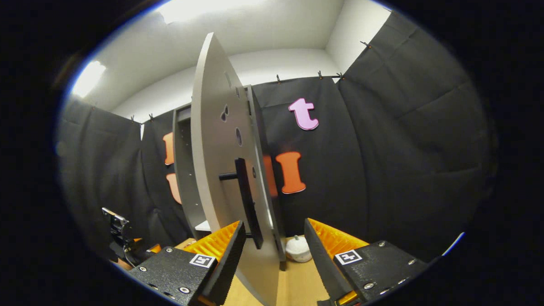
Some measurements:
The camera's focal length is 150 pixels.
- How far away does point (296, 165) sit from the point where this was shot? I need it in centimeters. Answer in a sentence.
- Point (296, 165) sits 89.6 centimeters from the camera.
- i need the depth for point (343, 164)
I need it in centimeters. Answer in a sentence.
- The range from the camera to point (343, 164) is 89.3 centimeters.
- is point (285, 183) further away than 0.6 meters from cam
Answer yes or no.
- yes
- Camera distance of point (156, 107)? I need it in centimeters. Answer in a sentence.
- Point (156, 107) lies at roughly 134.7 centimeters from the camera.
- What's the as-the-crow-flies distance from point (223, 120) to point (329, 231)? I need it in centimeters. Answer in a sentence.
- A straight line from point (223, 120) to point (329, 231) would be 23.6 centimeters long.
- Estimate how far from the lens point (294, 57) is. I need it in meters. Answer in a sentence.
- The z-distance from the camera to point (294, 57) is 1.498 meters.
